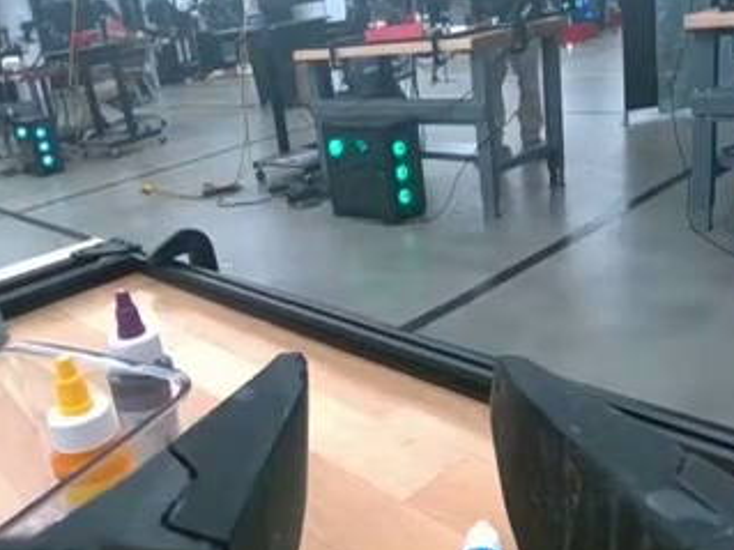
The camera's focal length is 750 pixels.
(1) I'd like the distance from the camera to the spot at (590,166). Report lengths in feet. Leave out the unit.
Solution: 13.1
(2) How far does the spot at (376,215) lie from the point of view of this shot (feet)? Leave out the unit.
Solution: 12.0
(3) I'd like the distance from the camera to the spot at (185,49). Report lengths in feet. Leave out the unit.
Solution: 16.8
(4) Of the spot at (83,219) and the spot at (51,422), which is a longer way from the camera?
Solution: spot at (83,219)
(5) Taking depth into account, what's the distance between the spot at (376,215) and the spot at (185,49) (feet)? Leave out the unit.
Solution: 7.7
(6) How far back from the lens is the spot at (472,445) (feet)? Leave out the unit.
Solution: 1.4
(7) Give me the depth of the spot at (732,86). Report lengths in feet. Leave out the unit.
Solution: 9.3
